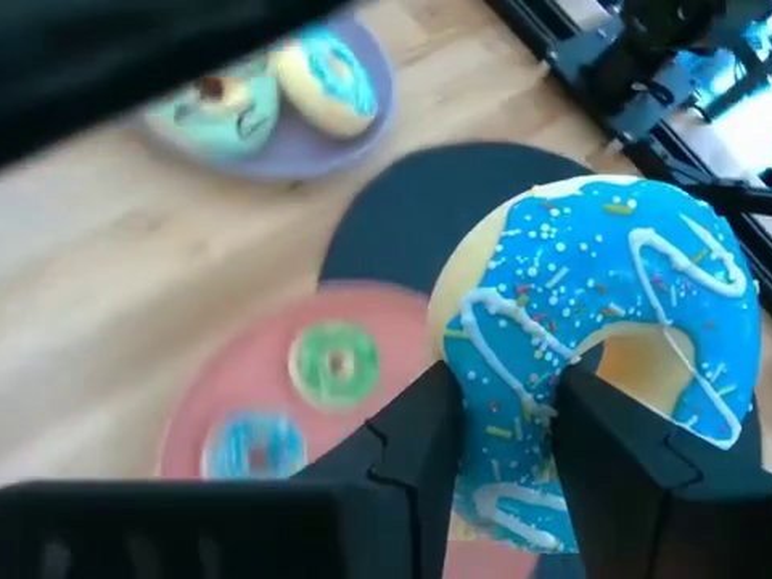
Q: Given the blue donut at x=258, y=436 and the purple plate at x=301, y=155, return the one closer to the camera.
A: The blue donut is closer.
Q: What's the actual width across the green donut at x=333, y=356? No need to be exact.
A: Probably around 5 centimetres.
Q: Please tell me the depth of the green donut at x=333, y=356 as seen from the camera. No need to be exact.
A: It's about 29 centimetres away.
Q: How much distance lies between the green donut at x=333, y=356 and the blue donut at x=258, y=436, point to point? No need to be exact.
A: Around 6 centimetres, point to point.
